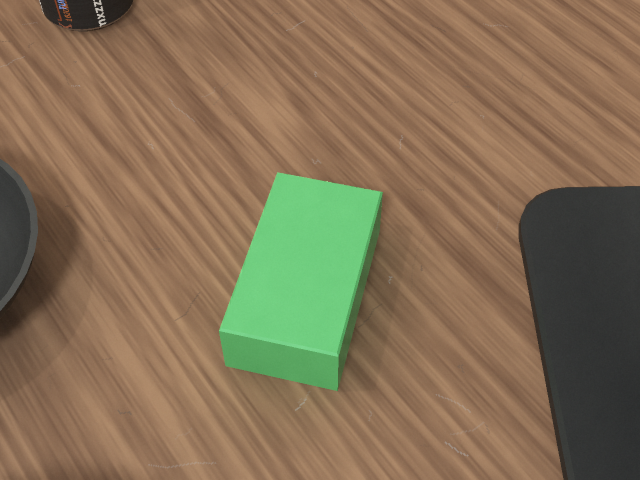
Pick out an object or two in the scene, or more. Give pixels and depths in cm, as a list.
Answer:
- block [303, 281]: 36.1 cm

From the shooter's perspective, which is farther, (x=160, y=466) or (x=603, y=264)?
(x=603, y=264)

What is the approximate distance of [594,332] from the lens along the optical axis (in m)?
0.37

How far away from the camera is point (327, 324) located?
0.35 meters

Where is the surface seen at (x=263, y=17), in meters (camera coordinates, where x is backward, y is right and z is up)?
(-0.507, -0.033, 0.128)

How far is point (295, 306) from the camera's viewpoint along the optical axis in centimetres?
35.3

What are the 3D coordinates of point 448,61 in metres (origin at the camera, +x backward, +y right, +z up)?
(-0.484, 0.071, 0.098)

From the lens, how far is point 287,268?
364mm

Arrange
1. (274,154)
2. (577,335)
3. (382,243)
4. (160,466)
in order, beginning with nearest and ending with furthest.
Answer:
(160,466)
(577,335)
(382,243)
(274,154)

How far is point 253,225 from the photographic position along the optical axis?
41.7 centimetres

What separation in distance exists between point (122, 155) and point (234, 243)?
81 millimetres

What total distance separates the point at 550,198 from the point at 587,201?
0.02 m

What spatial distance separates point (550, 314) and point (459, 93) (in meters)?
0.15

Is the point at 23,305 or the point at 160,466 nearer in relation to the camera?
the point at 160,466

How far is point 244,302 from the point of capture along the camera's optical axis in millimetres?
355

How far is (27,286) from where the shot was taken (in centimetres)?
39.7

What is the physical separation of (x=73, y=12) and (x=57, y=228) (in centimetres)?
13.9

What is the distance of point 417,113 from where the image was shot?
0.46m
